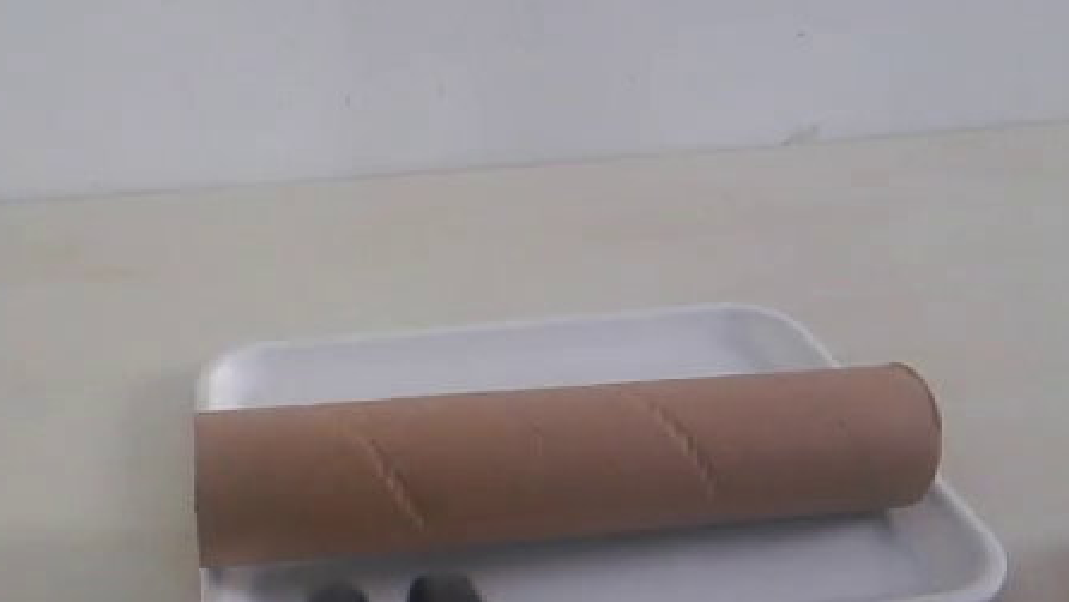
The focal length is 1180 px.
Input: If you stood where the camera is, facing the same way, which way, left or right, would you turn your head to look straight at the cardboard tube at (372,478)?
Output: Left.
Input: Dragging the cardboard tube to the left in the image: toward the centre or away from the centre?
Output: Away from the centre.
